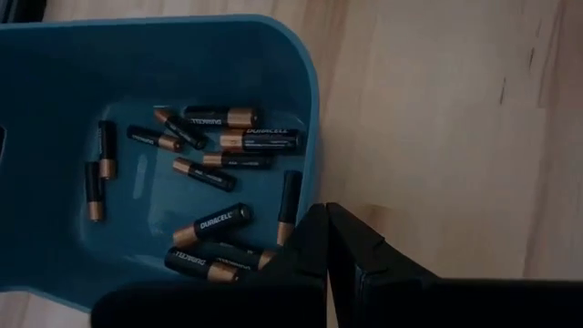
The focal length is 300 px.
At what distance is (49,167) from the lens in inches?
7.76

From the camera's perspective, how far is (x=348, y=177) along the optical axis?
0.172 metres

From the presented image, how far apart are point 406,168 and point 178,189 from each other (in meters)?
0.146

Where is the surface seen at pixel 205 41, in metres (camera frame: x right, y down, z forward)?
(-0.038, -0.055, 0.128)

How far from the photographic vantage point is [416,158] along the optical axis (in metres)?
0.163

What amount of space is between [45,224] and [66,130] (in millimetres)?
65

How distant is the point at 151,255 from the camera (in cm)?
20.0

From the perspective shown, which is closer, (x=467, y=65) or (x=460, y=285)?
(x=460, y=285)

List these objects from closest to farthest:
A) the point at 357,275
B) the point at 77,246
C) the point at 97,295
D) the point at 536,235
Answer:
the point at 357,275, the point at 536,235, the point at 97,295, the point at 77,246

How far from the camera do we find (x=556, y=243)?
0.141 m

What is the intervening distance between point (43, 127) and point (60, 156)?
0.023 metres

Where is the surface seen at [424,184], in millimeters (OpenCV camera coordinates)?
(71, 10, 160)

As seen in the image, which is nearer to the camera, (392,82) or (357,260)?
(357,260)

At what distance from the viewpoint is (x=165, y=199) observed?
0.664ft

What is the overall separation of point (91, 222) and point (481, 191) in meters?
0.256

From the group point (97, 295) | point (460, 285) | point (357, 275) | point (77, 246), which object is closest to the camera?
point (460, 285)

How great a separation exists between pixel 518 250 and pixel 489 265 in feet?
0.051

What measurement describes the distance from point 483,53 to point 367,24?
66 mm

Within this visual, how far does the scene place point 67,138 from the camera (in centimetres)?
20.5

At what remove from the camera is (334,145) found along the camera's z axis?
177 millimetres

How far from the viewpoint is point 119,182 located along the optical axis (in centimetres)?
21.3

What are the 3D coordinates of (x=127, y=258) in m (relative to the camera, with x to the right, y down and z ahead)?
(-0.115, 0.064, 0.204)

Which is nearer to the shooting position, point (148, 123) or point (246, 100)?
point (246, 100)
